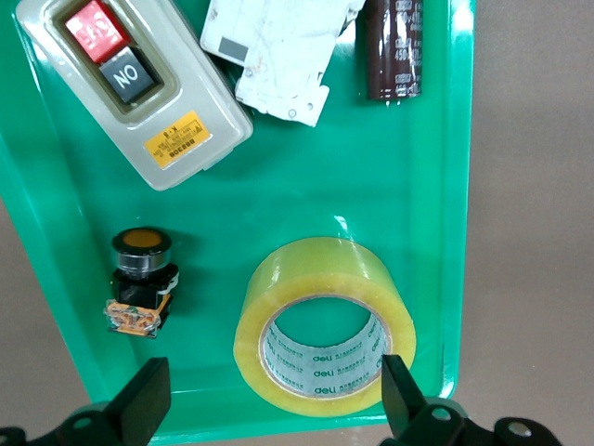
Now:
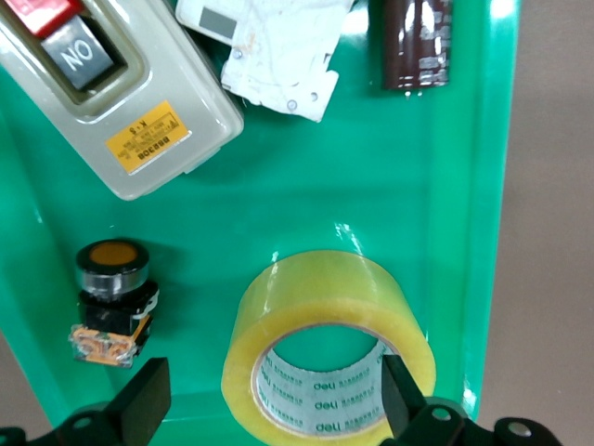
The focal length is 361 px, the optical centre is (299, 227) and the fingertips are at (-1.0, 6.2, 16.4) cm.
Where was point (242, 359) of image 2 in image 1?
[251, 326]
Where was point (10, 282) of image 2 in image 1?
[57, 262]
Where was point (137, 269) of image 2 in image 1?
[162, 252]
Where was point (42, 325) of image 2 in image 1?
[81, 300]
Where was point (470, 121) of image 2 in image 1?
[439, 125]
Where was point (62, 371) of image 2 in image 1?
[97, 342]
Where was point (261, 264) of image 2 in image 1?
[267, 249]
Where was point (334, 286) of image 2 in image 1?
[329, 264]
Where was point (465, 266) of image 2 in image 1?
[440, 252]
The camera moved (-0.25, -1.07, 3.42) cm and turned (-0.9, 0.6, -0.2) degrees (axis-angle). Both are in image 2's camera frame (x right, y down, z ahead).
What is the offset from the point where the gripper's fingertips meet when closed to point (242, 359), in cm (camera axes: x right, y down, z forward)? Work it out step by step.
Same point in image 1: (251, 326)
Lens distortion: small
With the camera's turn undone = (251, 326) rotated by (0.9, -0.6, 0.2) degrees = (247, 320)
Shift in y = 320 - 359 = -39 px
Pixels from centre = 320 - 227 = 93 px
Depth = (focal length * move down - pixels from centre * move ahead) / shift = (361 * (-1.07) - 93 * 3.42) / (-39) = (-386.27 - 318.06) / (-39) = -704.33 / (-39) = 18.1 cm
Right of the camera = (x - centre x) * depth / focal length = (242 - 299) * 18.1 / 361 = -2.9 cm
Down from the camera = (y - centre y) * depth / focal length = (359 - 227) * 18.1 / 361 = 6.6 cm
Offset = (right, down, depth) - fingertips = (-2.9, 6.6, 18.1) - (-1.0, 6.2, 16.4) = (-1.9, 0.4, 1.7) cm
Between the fingers? no
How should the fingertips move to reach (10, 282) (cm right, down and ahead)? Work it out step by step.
Same point in image 1: (57, 262)
Lens distortion: small
With the camera's turn undone = (57, 262) rotated by (0.9, -0.6, 0.2) degrees = (52, 256)
Shift in x = 52 - 10 = 42 px
Pixels from centre = 52 - 299 = -247 px
Depth = (focal length * move right - pixels from centre * move ahead) / shift = (361 * (-0.25) - (-247) * 3.42) / 42 = (-90.25 - (-844.74)) / 42 = 754.49 / 42 = 18.0 cm
Right of the camera: about -14.6 cm
Down from the camera: about 2.8 cm
Offset = (right, down, depth) - fingertips = (-14.6, 2.8, 18.0) - (-1.0, 6.2, 16.4) = (-13.6, -3.4, 1.6) cm
Between the fingers? no
